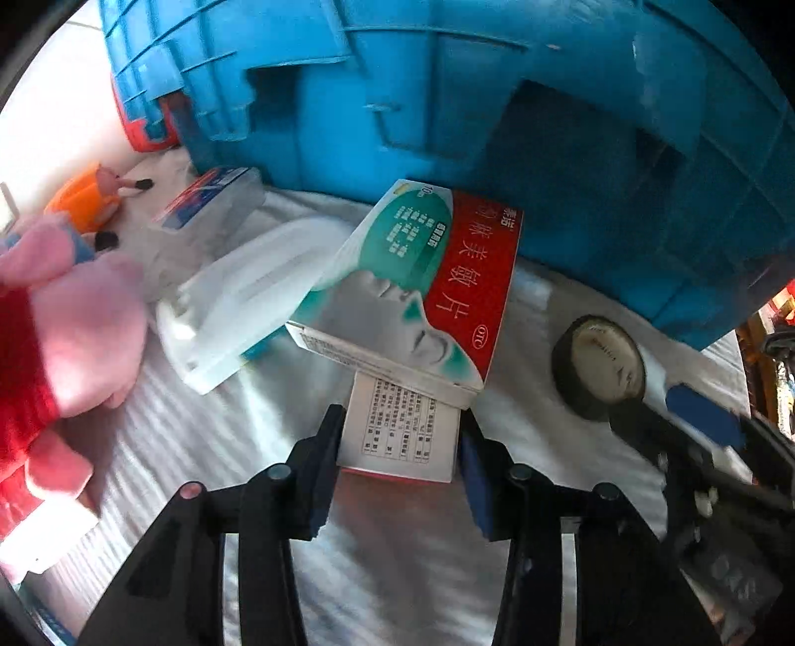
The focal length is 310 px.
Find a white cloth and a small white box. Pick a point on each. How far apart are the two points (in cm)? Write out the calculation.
White cloth: at (398, 572), depth ~ 9.4 cm
Small white box: at (400, 428), depth ~ 10.0 cm
Offset in the image plane ~ 6.2 cm
Depth offset = 10.0 - 9.4 = 0.6 cm
Total distance = sqrt(offset in the image plane**2 + depth offset**2) = sqrt(6.2**2 + 0.6**2) = 6.2 cm
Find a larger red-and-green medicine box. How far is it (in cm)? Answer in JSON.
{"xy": [413, 283], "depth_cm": 11.1}
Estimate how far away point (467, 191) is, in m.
0.154
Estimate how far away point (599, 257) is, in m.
0.145
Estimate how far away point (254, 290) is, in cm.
13.3
